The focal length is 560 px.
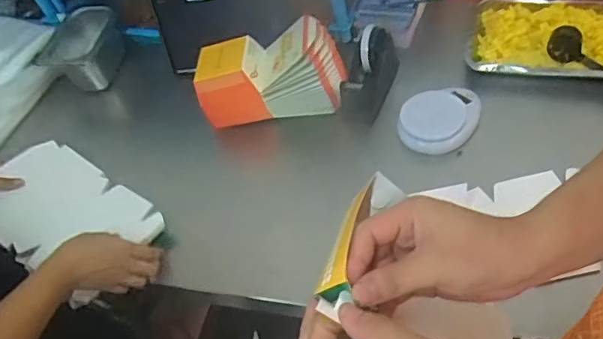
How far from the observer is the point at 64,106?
113.8 cm

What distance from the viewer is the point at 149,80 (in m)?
1.169

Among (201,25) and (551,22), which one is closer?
(551,22)

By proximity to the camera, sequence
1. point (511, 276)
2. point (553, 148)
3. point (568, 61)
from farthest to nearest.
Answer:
point (568, 61), point (553, 148), point (511, 276)

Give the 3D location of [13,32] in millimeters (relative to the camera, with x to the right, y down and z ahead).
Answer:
(-580, -276, 1259)

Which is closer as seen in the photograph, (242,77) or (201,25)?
(242,77)

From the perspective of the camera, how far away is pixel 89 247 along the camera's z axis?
2.609 ft

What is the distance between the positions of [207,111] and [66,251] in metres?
0.352

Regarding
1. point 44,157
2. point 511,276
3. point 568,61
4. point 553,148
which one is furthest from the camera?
point 44,157

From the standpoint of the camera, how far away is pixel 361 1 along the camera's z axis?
41.34 inches

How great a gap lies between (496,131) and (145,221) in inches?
22.17

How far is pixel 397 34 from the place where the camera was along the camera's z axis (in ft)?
3.440

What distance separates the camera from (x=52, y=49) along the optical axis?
1.159 meters

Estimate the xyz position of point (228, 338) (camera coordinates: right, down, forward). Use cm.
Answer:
(-18.9, 44.6, 149.8)

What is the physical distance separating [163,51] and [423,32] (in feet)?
1.672

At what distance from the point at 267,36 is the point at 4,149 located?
52.7 cm

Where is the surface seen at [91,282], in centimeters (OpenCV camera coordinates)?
(-27.4, 15.1, 78.2)

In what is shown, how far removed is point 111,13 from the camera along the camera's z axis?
47.04 inches

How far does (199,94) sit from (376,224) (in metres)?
0.650

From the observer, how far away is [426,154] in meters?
0.899

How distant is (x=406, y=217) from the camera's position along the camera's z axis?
0.395m

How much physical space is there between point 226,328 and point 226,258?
67.5cm

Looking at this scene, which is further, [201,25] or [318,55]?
[201,25]
